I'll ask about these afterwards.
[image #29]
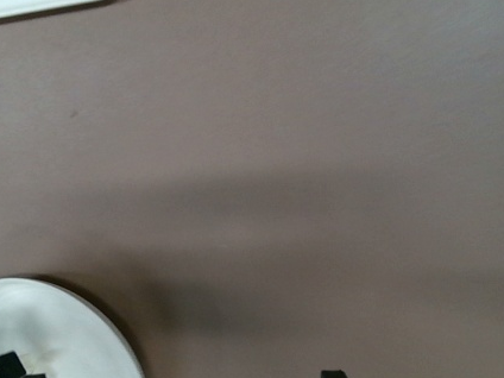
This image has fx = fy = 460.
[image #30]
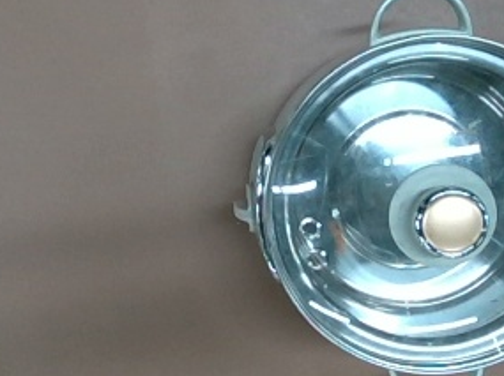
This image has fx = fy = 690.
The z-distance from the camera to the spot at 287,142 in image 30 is 49 cm.
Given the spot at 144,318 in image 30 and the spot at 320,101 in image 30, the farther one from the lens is the spot at 144,318 in image 30.
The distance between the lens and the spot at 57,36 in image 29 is 32 cm.
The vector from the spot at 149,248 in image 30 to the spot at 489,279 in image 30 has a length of 29 cm.
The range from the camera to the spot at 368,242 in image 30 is 57 cm.
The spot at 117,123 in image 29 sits 32 cm from the camera.
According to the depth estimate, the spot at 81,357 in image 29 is 36 cm from the camera.
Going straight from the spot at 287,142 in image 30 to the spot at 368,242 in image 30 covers 14 cm.
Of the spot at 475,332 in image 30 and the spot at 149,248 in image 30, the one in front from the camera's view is the spot at 475,332 in image 30.
